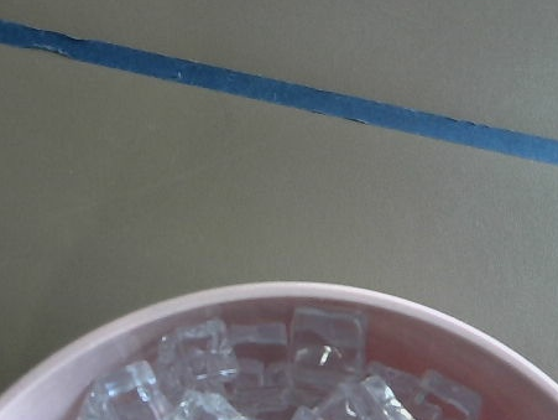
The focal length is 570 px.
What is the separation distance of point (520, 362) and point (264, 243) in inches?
4.79

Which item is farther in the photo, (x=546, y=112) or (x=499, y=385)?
(x=546, y=112)

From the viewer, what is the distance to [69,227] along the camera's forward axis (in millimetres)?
239

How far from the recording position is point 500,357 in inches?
5.50

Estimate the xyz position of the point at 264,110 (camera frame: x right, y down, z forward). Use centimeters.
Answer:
(-0.6, -4.2, 24.2)

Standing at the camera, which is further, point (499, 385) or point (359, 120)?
point (359, 120)

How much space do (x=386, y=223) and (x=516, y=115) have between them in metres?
0.07

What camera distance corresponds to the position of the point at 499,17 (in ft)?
0.80

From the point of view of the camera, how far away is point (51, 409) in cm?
16.8

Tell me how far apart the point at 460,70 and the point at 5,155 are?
0.20 metres

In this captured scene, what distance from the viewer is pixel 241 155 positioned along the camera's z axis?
24.1cm

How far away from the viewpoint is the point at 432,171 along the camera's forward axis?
0.793ft

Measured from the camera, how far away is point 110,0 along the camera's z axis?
24.3 cm

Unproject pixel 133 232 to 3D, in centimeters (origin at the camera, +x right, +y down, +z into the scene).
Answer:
(-6.1, 0.9, 23.9)

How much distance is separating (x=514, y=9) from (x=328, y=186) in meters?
0.11

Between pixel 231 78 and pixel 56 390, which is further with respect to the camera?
pixel 231 78

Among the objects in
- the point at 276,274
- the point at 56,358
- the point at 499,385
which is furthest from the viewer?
the point at 276,274

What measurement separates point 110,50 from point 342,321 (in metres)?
0.15

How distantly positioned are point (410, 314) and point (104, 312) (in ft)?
0.47

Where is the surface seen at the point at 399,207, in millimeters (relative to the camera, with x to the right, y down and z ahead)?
(50, -1, 241)

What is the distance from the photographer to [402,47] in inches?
9.58

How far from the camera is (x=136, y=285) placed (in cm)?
23.8

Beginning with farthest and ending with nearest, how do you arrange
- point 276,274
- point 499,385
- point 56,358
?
1. point 276,274
2. point 499,385
3. point 56,358
